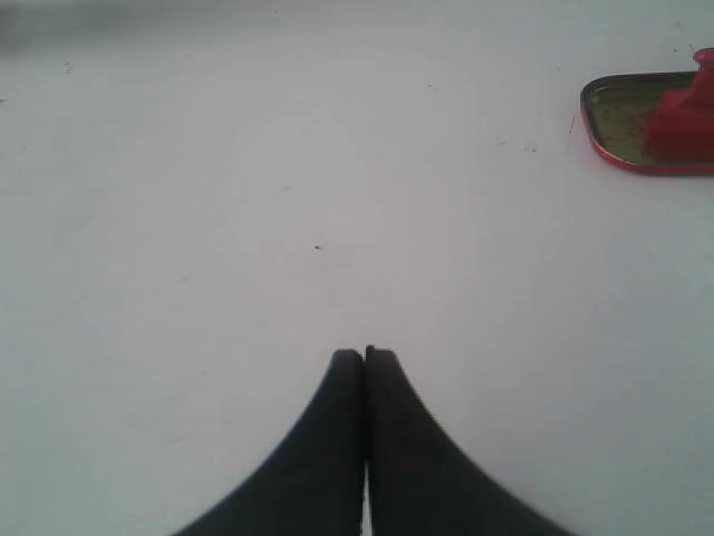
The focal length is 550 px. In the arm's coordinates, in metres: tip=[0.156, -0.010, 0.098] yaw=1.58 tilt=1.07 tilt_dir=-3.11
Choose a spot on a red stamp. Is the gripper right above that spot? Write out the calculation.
Red stamp: pixel (683, 112)
Where the gripper would land: (370, 519)
Gap right in the picture ≈ 0.178 m
Gap up in the picture ≈ 0.201 m
Picture right, in the arm's axes = (cos(yaw), sin(yaw)) = (cos(1.58), sin(1.58)) = (-0.009, 1.000)
Picture up, in the arm's axes = (-sin(yaw), cos(yaw)) = (-1.000, -0.009)
Move = gap right · picture right + gap up · picture up = 0.178 · (-0.009, 1.000) + 0.201 · (-1.000, -0.009) = (-0.203, 0.176) m
Goal = tip + move = (0.156, -0.010) + (-0.203, 0.176) = (-0.047, 0.166) m
Distance to move = √((-0.203)² + 0.176²) = 0.269 m
Lined up (within 0.02 m)? 0.269 ≥ 0.02, so no
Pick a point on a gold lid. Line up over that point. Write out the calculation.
Gold lid: pixel (616, 115)
Where the gripper would land: (370, 519)
Gap right in the picture ≈ 0.151 m
Gap up in the picture ≈ 0.220 m
Picture right, in the arm's axes = (cos(yaw), sin(yaw)) = (cos(1.58), sin(1.58)) = (-0.009, 1.000)
Picture up, in the arm's axes = (-sin(yaw), cos(yaw)) = (-1.000, -0.009)
Move = gap right · picture right + gap up · picture up = 0.151 · (-0.009, 1.000) + 0.220 · (-1.000, -0.009) = (-0.221, 0.149) m
Goal = tip + move = (0.156, -0.010) + (-0.221, 0.149) = (-0.065, 0.139) m
Distance to move = √((-0.221)² + 0.149²) = 0.267 m
Lined up already (within 0.02 m)? 0.267 ≥ 0.02, so no
